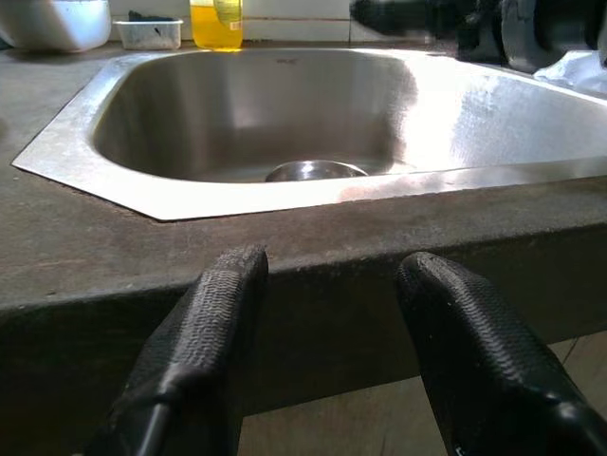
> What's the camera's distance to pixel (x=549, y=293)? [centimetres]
Looks like 16.4 cm.
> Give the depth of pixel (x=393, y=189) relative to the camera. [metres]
It's about 0.169 m away.
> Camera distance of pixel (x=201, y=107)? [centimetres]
The depth is 52.1 cm.
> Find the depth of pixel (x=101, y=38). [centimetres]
Looks like 47.6 cm.
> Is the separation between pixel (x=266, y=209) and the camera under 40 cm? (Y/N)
Y.
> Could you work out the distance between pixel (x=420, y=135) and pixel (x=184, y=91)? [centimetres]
Roughly 34.5 cm in a straight line.
